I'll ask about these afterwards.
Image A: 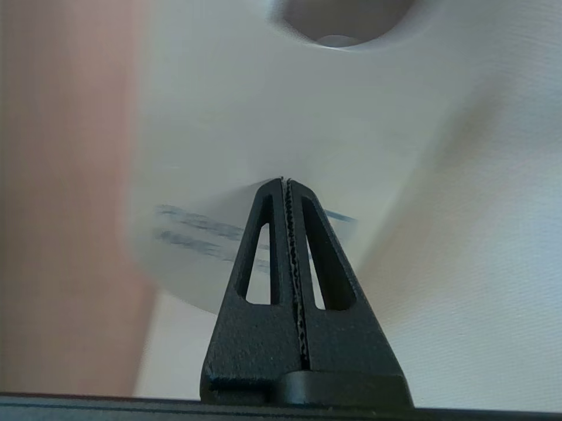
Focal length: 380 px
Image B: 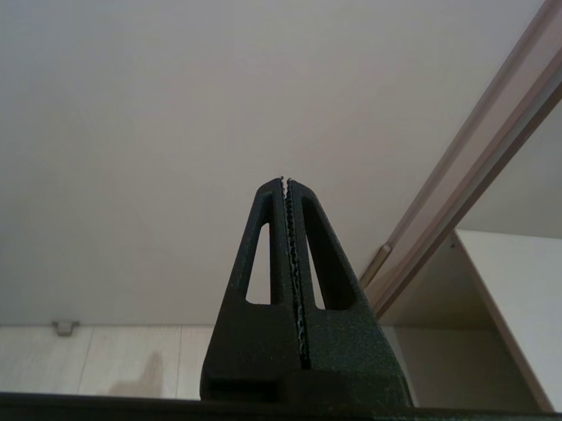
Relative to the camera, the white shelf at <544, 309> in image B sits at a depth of 600 millimetres.
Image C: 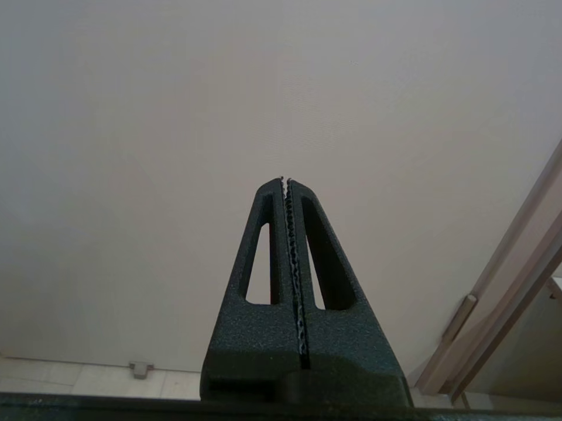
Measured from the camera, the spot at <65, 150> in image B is 459 millimetres away.
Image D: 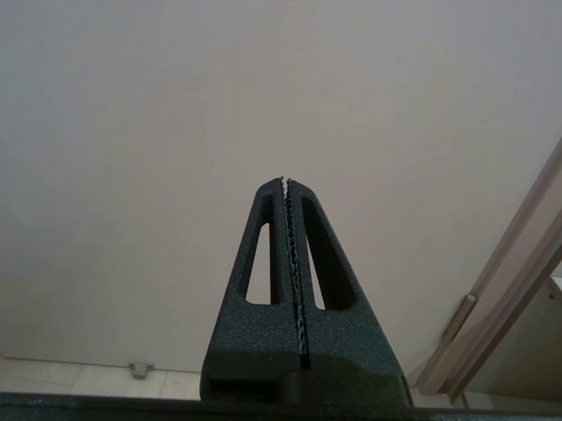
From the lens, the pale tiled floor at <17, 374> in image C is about 791 millimetres away.
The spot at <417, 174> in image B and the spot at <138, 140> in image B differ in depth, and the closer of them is the spot at <138, 140> in image B.
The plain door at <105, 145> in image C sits 488 millimetres from the camera.
